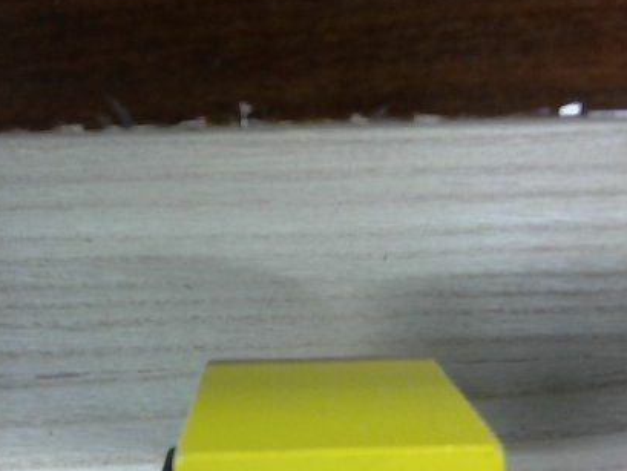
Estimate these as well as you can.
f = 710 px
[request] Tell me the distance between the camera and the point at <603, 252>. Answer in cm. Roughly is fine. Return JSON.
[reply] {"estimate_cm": 21}
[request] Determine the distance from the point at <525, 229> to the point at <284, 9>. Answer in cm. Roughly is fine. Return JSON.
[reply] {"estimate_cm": 12}
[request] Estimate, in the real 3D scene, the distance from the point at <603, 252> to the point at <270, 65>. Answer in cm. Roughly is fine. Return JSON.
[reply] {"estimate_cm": 14}
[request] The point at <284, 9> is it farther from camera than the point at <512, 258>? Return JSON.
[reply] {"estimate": false}
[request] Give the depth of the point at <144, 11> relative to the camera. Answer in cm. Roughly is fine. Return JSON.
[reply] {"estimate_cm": 11}
